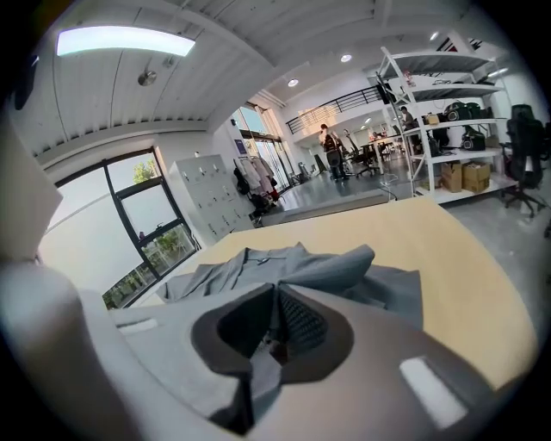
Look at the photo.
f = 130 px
Say the depth of pixel (382, 302). (in inches) Just the number. 5.3
Give me the depth of pixel (217, 257). (in inches) Just the number. 21.2
distance from camera to pixel (188, 126), in inches? Just the number. 77.4
